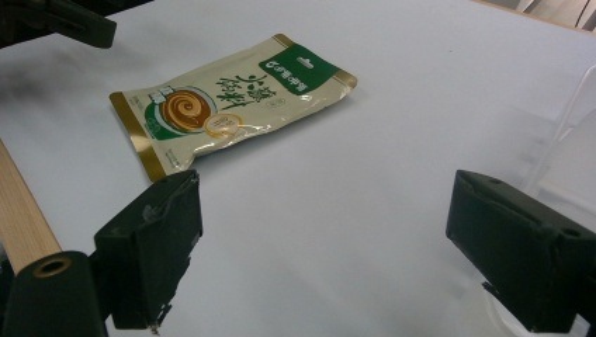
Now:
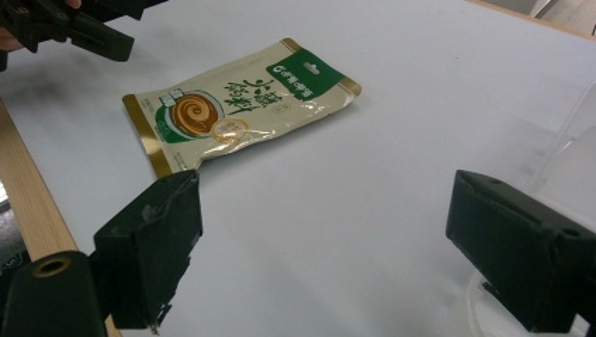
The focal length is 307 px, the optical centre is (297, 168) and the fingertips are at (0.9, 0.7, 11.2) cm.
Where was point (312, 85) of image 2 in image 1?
[306, 80]
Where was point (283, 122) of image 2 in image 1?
[278, 117]
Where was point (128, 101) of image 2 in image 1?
[116, 99]
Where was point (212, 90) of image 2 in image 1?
[204, 86]
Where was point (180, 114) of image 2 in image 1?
[171, 110]
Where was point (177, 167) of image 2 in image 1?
[169, 164]
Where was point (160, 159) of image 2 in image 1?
[151, 156]
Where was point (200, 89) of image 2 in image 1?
[191, 85]
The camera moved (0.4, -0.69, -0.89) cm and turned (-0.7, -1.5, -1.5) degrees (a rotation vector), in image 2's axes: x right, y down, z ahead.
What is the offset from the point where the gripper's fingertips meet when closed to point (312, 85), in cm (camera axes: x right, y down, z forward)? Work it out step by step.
Match in image 1: (306, 80)
Lens distortion: small
With the camera's turn undone = (306, 80) rotated by (0.7, 1.5, 1.5) degrees = (316, 76)
Shift in y = 76 - 85 = -9 px, too small to triangulate
Estimated depth ~ 28.4 cm
Right of the camera = (x - centre x) * depth / focal length = (312 - 297) * 28.4 / 307 = 1.4 cm
Down from the camera = (y - centre y) * depth / focal length = (85 - 168) * 28.4 / 307 = -7.7 cm
From the fingertips = (right, down, depth) - fingertips = (1.4, -7.7, 28.4) - (0.9, 0.7, 11.2) = (0.5, -8.4, 17.2) cm
Is that point where the fingertips would close? no
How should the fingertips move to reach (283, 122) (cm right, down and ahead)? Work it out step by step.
Match in image 1: (278, 117)
Lens distortion: small
With the camera's turn undone = (278, 117) rotated by (0.7, 1.5, 1.5) degrees = (287, 113)
Shift in y = 113 - 122 = -9 px, too small to triangulate
Estimated depth ~ 25.7 cm
Right of the camera = (x - centre x) * depth / focal length = (283 - 297) * 25.7 / 307 = -1.2 cm
Down from the camera = (y - centre y) * depth / focal length = (122 - 168) * 25.7 / 307 = -3.9 cm
From the fingertips = (right, down, depth) - fingertips = (-1.2, -3.9, 25.7) - (0.9, 0.7, 11.2) = (-2.1, -4.6, 14.5) cm
Is that point where the fingertips would close? no
